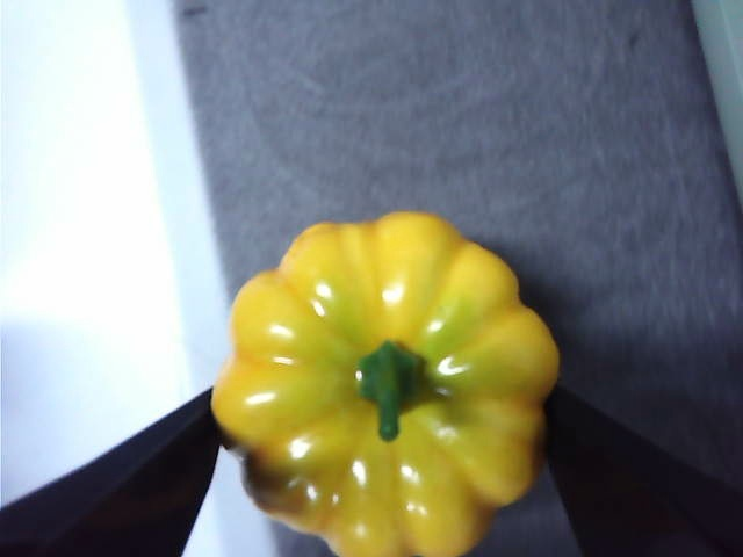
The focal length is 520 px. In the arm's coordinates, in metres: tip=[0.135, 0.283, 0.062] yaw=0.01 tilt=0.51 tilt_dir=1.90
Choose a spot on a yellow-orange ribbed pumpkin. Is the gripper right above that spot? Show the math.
Yellow-orange ribbed pumpkin: at (383, 384)
Spot straight below the gripper: (384, 402)
Gap right in the picture ~ 0.004 m
Gap up in the picture ~ 0.006 m
Picture right, in the arm's axes = (cos(yaw), sin(yaw)) = (cos(0.01), sin(0.01)) = (1.000, 0.010)
Picture up, in the arm's axes = (-sin(yaw), cos(yaw)) = (-0.010, 1.000)
Move = gap right * picture right + gap up * picture up = 0.004 * (1.000, 0.010) + 0.006 * (-0.010, 1.000) = (0.004, 0.006) m
New position = tip + move = (0.135, 0.283) + (0.004, 0.006) = (0.139, 0.289) m
Length of the move = sqrt(0.004**2 + 0.006**2) = 0.007 m
Lined up (within 0.02 m)? 0.007 < 0.02, so yes
